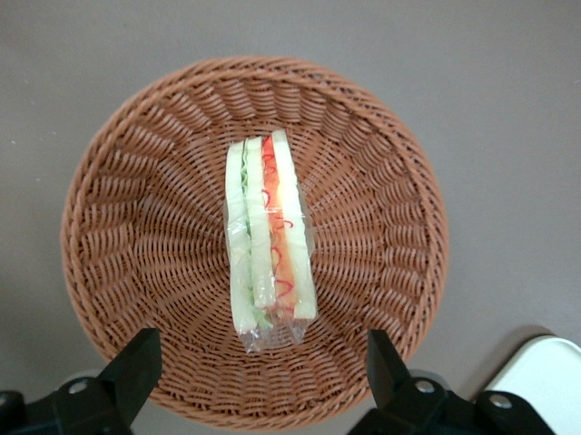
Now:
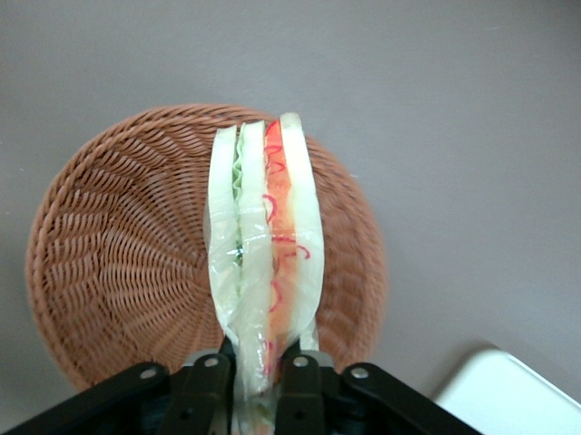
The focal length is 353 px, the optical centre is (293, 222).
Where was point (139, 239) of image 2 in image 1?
[178, 208]
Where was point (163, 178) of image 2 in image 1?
[206, 142]
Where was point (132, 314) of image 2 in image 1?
[168, 288]
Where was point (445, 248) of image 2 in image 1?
[501, 225]
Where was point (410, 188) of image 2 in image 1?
[467, 159]
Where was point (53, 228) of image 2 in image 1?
[91, 190]
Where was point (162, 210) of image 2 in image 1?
[204, 177]
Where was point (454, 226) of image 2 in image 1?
[511, 201]
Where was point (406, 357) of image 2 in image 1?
[455, 341]
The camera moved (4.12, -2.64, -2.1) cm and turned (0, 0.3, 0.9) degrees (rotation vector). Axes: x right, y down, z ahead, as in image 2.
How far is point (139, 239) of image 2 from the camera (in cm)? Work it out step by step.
In image 1: (178, 208)
Lens distortion: small
Corrected for the turn = (178, 208) rotated by (0, -0.3, -0.9) degrees = (176, 210)
Parallax in x = 176 − 139 = 37 px
Pixels from centre = 176 − 293 = -117 px
Depth = (focal length × move right − pixels from centre × move ahead) / parallax = (353 × 4.12 − (-117) × (-2.1)) / 37 = (1454.36 − 245.7) / 37 = 1208.66 / 37 = 32.7 cm
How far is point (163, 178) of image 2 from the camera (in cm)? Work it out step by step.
In image 1: (206, 142)
Lens distortion: small
Corrected for the turn = (206, 142) rotated by (0, -0.3, -0.9) degrees = (203, 143)
Parallax in x = 203 − 163 = 40 px
Pixels from centre = 203 − 293 = -90 px
Depth = (focal length × move right − pixels from centre × move ahead) / parallax = (353 × 4.12 − (-90) × (-2.1)) / 40 = (1454.36 − 189) / 40 = 1265.36 / 40 = 31.6 cm
